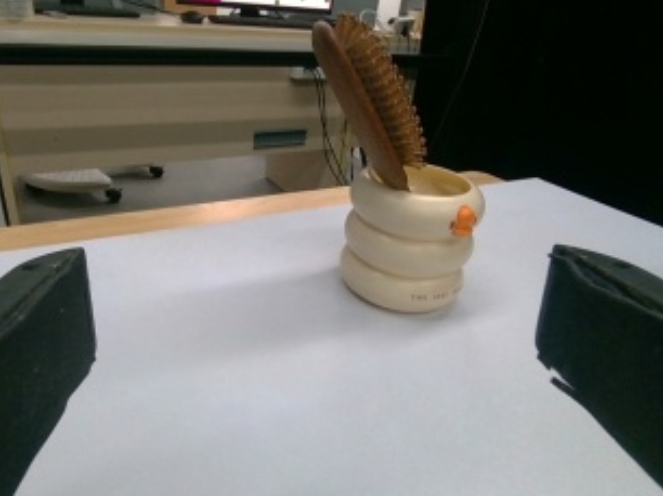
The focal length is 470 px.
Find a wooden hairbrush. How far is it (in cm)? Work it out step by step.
Location: (352, 55)
Endpoints: (337, 24), (407, 164)
Size in pixels = sqrt((407 - 337)^2 + (164 - 24)^2) = 157 px
Physical size ≈ 10.5 cm
Distance from the camera = focal length * physical size / size in pixels = 470 * 10.5 / 157 = 31.4 cm
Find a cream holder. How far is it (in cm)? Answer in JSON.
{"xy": [408, 228], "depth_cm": 34.0}
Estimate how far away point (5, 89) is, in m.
1.258
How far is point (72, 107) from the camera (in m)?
1.354
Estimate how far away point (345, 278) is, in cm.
39.8
